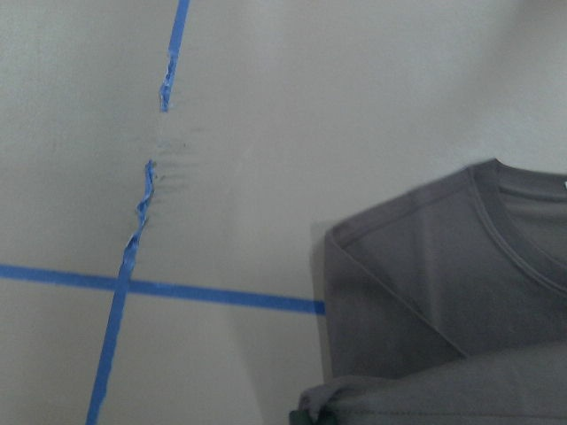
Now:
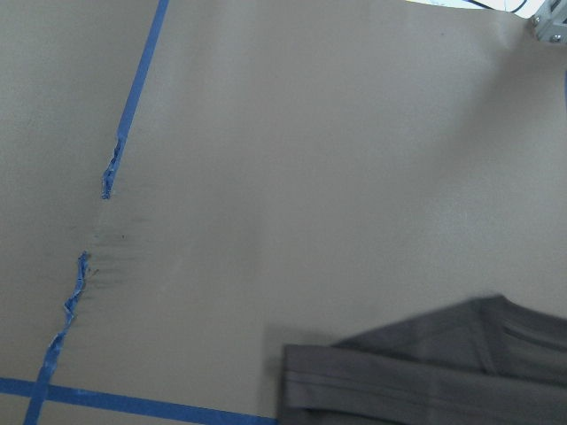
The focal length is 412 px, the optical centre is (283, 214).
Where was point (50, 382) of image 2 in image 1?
[131, 276]
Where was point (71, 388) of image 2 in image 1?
[150, 281]
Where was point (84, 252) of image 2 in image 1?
[150, 161]
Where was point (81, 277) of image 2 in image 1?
[150, 183]
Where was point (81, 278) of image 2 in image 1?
[150, 184]
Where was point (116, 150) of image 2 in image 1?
[169, 66]
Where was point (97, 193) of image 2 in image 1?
[155, 107]
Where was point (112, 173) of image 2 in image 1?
[168, 87]
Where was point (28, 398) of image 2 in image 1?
[112, 292]
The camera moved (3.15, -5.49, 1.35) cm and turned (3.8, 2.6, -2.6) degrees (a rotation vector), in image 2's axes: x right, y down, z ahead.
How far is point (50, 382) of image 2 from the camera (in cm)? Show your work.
Match in image 1: (131, 276)
Lens distortion: small
Corrected for the turn = (131, 276) rotated by (-3.8, -2.6, 2.6) degrees = (104, 298)
Shift in y = 298 - 382 = -84 px
Pixels from centre = 298 - 214 = 84 px
Depth = (focal length * move down - pixels from centre * move ahead) / shift = (412 * (-5.49) - 84 * 1.35) / (-84) = (-2261.88 - 113.4) / (-84) = -2375.28 / (-84) = 28.3 cm
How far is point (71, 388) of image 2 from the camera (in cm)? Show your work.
Match in image 1: (150, 281)
Lens distortion: small
Corrected for the turn = (150, 281) rotated by (-3.8, -2.6, 2.6) degrees = (124, 304)
Shift in y = 304 - 388 = -84 px
Pixels from centre = 304 - 214 = 90 px
Depth = (focal length * move down - pixels from centre * move ahead) / shift = (412 * (-5.49) - 90 * 1.35) / (-84) = (-2261.88 - 121.5) / (-84) = -2383.38 / (-84) = 28.4 cm
